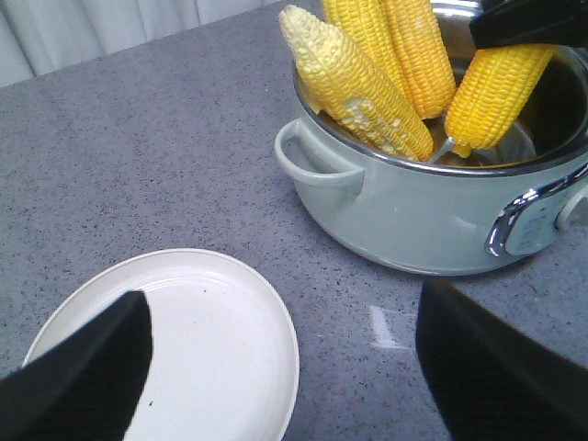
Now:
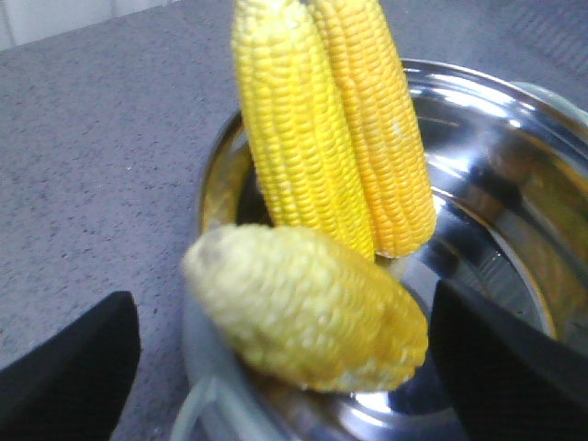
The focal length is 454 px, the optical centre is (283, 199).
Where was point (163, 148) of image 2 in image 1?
[289, 79]
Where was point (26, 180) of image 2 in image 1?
[207, 95]
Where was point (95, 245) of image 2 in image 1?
[244, 127]
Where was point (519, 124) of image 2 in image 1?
hidden
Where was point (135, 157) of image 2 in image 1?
[271, 84]
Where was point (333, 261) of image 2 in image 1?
[340, 37]
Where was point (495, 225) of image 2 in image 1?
hidden
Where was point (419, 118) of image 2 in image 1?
[452, 31]
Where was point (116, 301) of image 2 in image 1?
on the gripper
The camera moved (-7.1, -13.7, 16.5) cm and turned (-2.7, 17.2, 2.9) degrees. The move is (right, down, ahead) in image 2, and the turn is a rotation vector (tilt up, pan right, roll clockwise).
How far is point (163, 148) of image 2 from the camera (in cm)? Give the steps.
Same point in image 1: (289, 79)
Lens distortion: small
With the camera's turn undone = (289, 79) rotated by (2.7, -17.2, -2.9) degrees = (141, 53)
Disparity in y = 53 − 148 = -95 px
Pixels from centre = 53 − 199 = -146 px
Depth = (focal length × move down − pixels from centre × move ahead) / disparity = (454 × (-13.7) − (-146) × 16.5) / (-95) = (-6219.8 − (-2409)) / (-95) = -3810.8 / (-95) = 40.1 cm
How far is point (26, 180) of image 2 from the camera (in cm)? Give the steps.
Same point in image 1: (207, 95)
Lens distortion: small
With the camera's turn undone = (207, 95) rotated by (2.7, -17.2, -2.9) degrees = (46, 68)
Disparity in y = 68 − 180 = -112 px
Pixels from centre = 68 − 199 = -131 px
Depth = (focal length × move down − pixels from centre × move ahead) / disparity = (454 × (-13.7) − (-131) × 16.5) / (-112) = (-6219.8 − (-2161.5)) / (-112) = -4058.3 / (-112) = 36.2 cm
